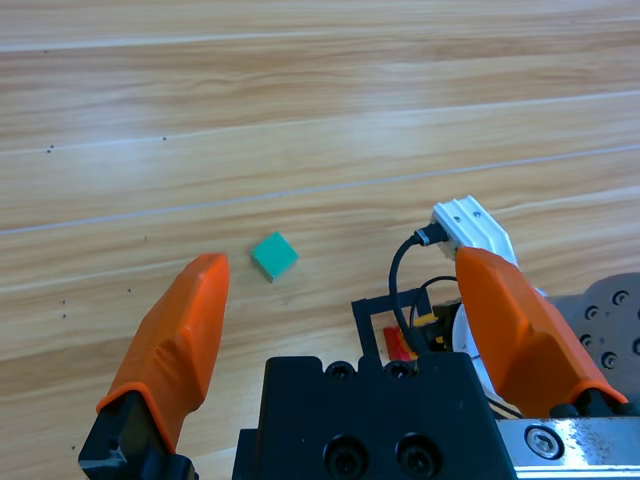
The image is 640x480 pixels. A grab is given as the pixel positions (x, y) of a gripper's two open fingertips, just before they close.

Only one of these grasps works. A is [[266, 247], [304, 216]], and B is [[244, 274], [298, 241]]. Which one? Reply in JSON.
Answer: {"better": "B", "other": "finger_hits_object"}

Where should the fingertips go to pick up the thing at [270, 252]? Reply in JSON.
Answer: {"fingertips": [[254, 277], [293, 243]]}

